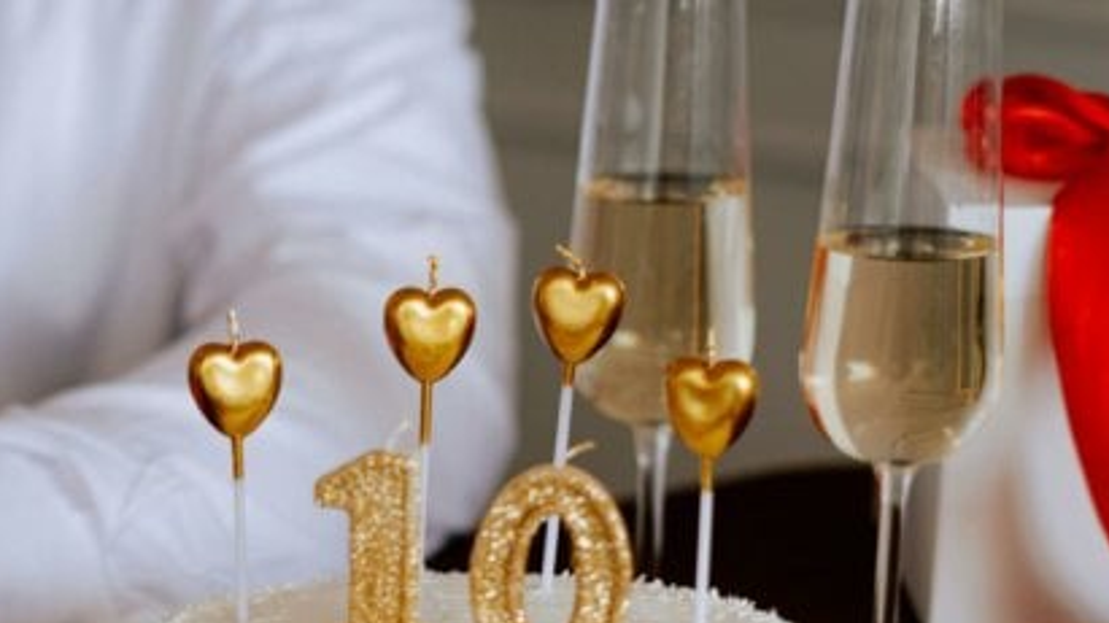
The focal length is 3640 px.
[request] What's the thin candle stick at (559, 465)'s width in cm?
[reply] 0.3
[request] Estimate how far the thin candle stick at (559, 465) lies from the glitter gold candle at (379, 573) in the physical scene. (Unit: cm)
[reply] 6.0
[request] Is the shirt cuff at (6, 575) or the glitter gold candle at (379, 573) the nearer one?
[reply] glitter gold candle
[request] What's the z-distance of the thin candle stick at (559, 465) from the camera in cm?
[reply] 101.9
